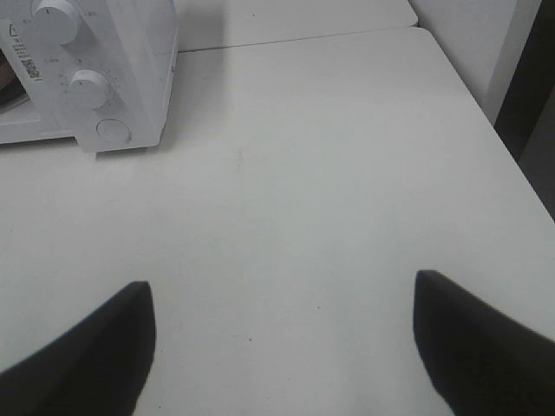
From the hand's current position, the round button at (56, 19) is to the left.
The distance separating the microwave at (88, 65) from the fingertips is 0.406 metres.
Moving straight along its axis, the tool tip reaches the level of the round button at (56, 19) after 0.321 metres.
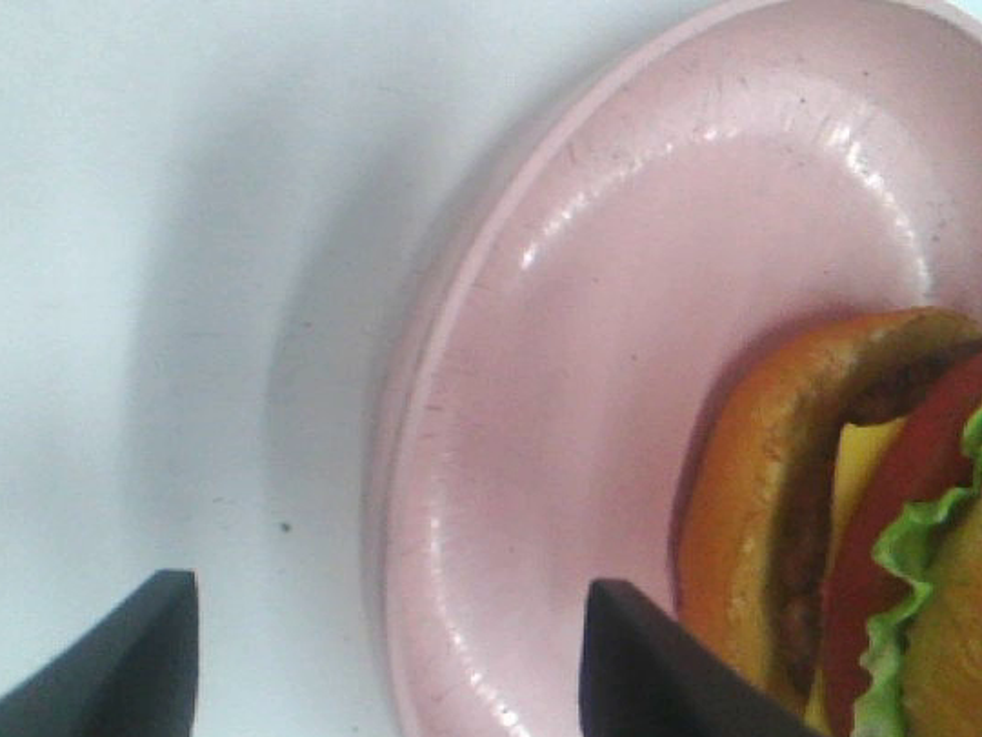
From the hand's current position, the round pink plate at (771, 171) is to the right.
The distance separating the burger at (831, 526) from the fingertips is 0.099 metres.
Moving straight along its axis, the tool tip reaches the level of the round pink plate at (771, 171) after 0.100 metres.
